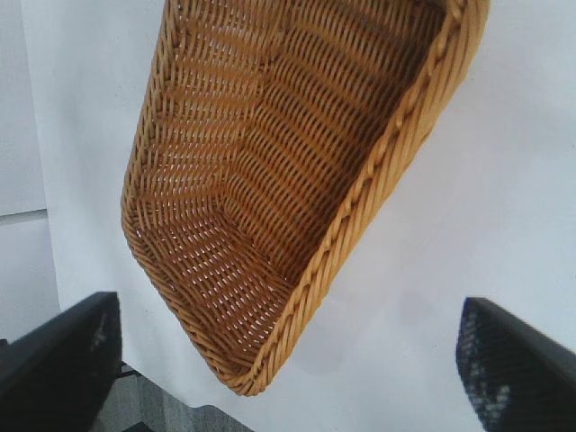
Prompt: Of the spot at pixel (286, 341) and the spot at pixel (35, 270), which is a longer way from the camera?
Response: the spot at pixel (35, 270)

Prompt: Which sits closer to the camera, the spot at pixel (130, 193) or the spot at pixel (527, 312), in this frame?
Response: the spot at pixel (527, 312)

Prompt: Is the spot at pixel (107, 47) more than 0.3 meters from where the picture was taken?
Response: yes

Prompt: Checking: how far is the spot at pixel (256, 140) from my camera right now?
Response: 0.370 meters

Prompt: I need the actual distance from the spot at pixel (286, 341) to the spot at pixel (513, 232), not the on-screen one.
Response: 0.139 meters

